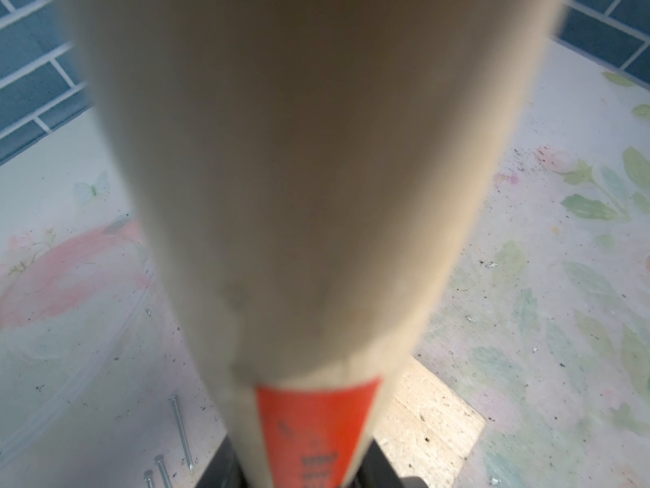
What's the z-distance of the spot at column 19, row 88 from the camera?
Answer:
11.9 inches
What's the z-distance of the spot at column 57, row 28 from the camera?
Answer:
12.1 inches
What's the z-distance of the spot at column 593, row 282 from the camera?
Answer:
11.6 inches
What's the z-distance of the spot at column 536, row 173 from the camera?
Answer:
13.5 inches
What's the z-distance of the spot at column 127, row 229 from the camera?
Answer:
11.0 inches
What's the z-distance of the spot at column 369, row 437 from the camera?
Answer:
2.6 inches
